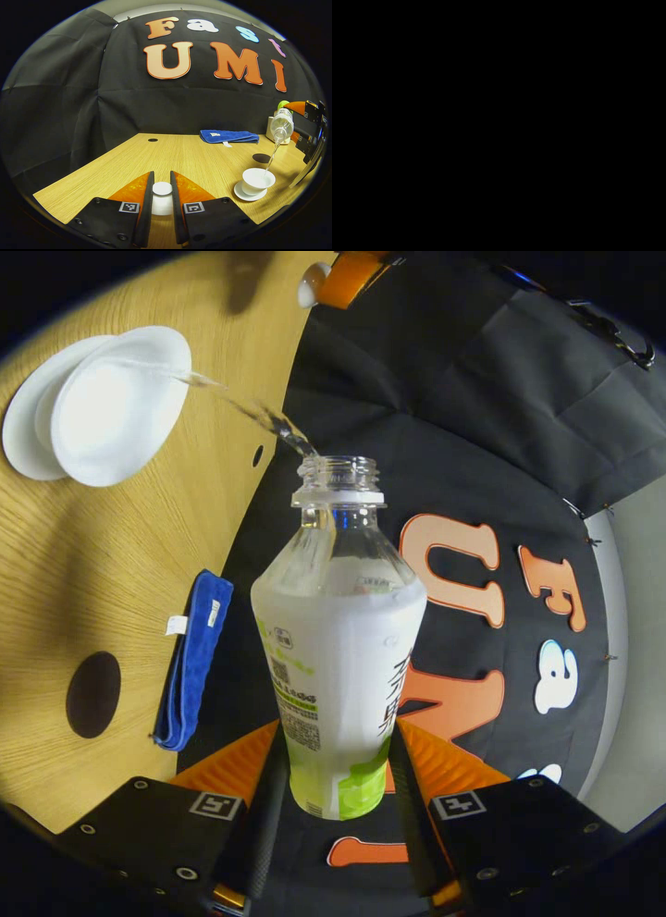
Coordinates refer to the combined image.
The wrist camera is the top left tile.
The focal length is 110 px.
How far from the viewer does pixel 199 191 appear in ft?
0.304

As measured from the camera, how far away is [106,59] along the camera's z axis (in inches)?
22.29

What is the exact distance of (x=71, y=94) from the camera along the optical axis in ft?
1.314

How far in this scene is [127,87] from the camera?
663 millimetres

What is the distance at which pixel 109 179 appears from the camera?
23.7cm

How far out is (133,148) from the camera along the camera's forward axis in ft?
1.625

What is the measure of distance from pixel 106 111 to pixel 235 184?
2.609 feet

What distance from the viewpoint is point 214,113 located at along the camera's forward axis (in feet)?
2.113

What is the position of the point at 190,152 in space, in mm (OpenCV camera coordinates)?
(108, 138, 458)

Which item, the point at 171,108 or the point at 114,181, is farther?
the point at 171,108

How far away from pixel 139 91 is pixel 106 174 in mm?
598

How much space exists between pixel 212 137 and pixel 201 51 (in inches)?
24.14

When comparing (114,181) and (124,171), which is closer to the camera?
(114,181)

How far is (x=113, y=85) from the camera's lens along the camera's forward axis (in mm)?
637

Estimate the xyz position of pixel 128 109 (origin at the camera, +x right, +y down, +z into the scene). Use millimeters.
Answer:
(-252, -115, 702)

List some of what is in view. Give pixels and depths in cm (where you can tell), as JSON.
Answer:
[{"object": "white teacup lid", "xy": [162, 189], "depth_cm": 10.1}, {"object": "water bottle", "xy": [282, 125]}, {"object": "wooden table", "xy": [147, 159], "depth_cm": 39.1}, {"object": "coaster", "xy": [261, 158]}, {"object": "folded blue towel", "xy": [229, 136], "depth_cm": 57.6}]

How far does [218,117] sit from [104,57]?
0.908 m

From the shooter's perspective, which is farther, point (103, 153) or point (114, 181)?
point (103, 153)
